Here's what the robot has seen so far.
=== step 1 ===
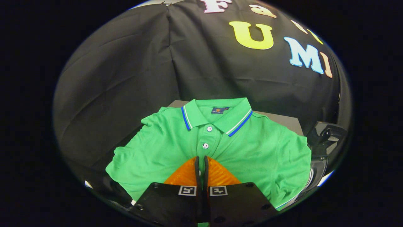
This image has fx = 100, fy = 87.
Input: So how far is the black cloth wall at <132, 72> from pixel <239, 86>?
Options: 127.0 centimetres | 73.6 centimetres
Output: 73.6 centimetres
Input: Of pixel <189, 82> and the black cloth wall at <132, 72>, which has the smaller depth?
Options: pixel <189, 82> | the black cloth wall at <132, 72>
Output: the black cloth wall at <132, 72>
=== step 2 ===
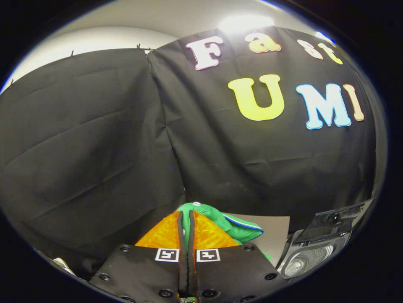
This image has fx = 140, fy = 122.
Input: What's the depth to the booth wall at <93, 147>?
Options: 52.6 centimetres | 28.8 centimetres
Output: 52.6 centimetres
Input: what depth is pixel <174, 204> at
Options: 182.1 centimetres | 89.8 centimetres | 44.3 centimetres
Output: 89.8 centimetres
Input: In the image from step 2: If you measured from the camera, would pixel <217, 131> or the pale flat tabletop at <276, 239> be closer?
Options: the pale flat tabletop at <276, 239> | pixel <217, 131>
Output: the pale flat tabletop at <276, 239>
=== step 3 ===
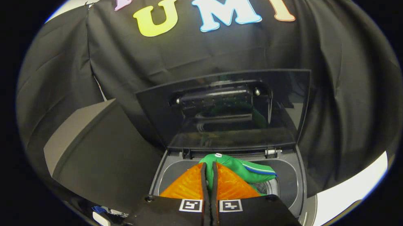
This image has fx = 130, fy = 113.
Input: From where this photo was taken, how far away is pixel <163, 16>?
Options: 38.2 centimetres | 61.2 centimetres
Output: 61.2 centimetres
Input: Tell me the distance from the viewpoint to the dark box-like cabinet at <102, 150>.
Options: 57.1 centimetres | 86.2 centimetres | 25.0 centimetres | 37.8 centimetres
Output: 25.0 centimetres
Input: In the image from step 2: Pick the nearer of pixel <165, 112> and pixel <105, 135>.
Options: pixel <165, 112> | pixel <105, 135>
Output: pixel <105, 135>
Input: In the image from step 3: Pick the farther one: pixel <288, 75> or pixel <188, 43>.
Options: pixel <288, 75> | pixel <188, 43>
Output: pixel <188, 43>
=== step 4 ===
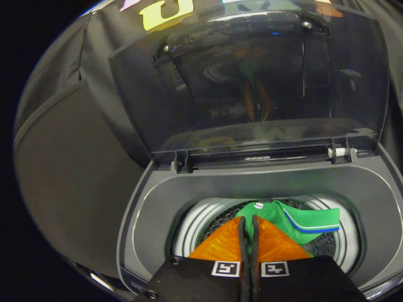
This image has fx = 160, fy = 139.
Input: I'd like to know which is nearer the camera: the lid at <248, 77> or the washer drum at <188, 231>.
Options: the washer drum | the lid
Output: the lid
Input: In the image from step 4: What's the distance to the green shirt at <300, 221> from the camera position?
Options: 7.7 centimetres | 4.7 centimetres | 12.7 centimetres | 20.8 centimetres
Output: 12.7 centimetres
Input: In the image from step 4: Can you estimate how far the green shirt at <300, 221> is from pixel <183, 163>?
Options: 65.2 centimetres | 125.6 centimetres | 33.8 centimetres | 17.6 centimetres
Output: 17.6 centimetres
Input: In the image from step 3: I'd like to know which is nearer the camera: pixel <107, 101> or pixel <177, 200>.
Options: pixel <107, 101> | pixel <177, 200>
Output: pixel <177, 200>
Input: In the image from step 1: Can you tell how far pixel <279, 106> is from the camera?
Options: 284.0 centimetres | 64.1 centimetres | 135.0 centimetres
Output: 64.1 centimetres
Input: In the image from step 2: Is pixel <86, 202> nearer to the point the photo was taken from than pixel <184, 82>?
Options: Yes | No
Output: Yes
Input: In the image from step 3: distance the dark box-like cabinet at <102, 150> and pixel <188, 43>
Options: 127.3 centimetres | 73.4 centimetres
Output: 73.4 centimetres
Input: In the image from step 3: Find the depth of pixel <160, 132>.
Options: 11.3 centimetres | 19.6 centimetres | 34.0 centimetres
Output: 34.0 centimetres
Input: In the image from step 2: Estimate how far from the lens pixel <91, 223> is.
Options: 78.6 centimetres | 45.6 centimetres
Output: 45.6 centimetres
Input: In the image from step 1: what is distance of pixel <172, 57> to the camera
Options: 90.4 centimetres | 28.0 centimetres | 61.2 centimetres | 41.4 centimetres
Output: 61.2 centimetres
